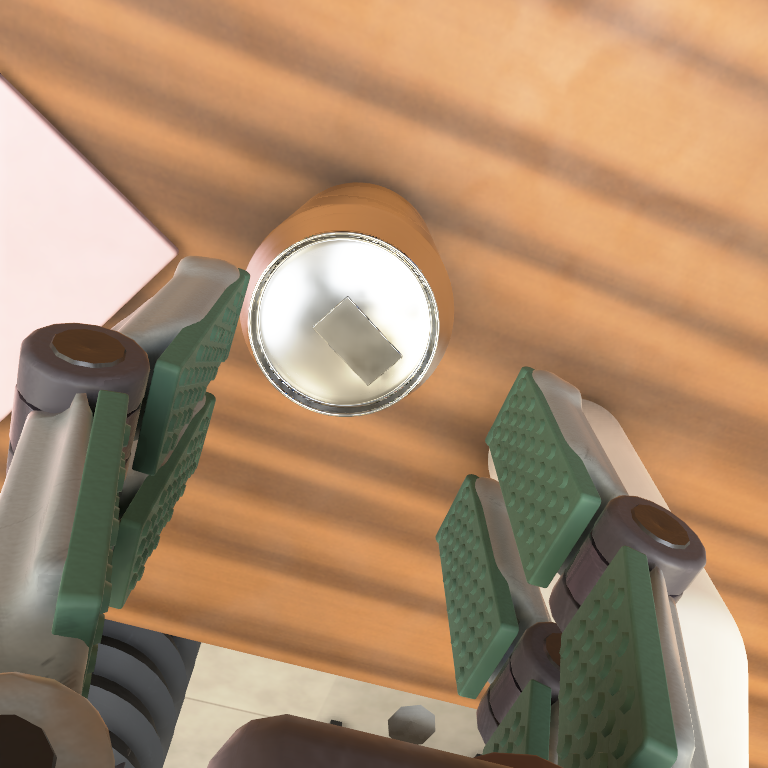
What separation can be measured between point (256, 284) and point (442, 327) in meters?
0.055

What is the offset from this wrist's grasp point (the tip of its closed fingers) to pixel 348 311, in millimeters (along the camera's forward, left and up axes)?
(53, 3, 35)

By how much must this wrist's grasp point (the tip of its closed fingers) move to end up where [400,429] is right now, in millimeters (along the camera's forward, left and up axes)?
(212, -16, -9)

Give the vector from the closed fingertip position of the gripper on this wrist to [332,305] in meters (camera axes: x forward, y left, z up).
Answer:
(0.053, 0.007, 0.037)

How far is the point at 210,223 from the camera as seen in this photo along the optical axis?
0.974ft

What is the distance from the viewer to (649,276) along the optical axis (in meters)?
0.307

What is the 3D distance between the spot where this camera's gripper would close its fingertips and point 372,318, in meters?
0.064

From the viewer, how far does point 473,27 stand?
260 millimetres

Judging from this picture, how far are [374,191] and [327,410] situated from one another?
92 millimetres

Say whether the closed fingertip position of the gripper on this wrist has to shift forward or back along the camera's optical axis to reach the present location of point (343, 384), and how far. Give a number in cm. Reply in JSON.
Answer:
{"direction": "forward", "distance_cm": 6.2}

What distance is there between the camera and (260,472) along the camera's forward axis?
36.1 centimetres

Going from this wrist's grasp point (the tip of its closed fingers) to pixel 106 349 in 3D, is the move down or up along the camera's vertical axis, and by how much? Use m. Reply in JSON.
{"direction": "up", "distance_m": 0.019}

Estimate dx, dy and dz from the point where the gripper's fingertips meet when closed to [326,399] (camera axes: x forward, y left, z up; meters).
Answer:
(0.064, 0.010, 0.010)

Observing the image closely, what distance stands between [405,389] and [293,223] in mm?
58

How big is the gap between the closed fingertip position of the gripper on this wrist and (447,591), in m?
0.039

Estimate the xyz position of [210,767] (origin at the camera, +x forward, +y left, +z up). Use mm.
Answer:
(27, 7, -16)

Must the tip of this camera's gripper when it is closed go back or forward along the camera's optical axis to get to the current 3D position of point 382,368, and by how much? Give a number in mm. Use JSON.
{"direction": "forward", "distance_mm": 59}

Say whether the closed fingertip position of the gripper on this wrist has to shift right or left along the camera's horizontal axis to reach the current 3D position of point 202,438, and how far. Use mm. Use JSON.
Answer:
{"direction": "left", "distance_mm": 33}

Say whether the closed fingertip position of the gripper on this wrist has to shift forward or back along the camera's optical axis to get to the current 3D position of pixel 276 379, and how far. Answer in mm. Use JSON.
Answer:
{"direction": "forward", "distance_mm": 60}

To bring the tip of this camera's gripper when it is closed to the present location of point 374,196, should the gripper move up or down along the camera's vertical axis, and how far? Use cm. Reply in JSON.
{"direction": "up", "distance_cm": 7.8}
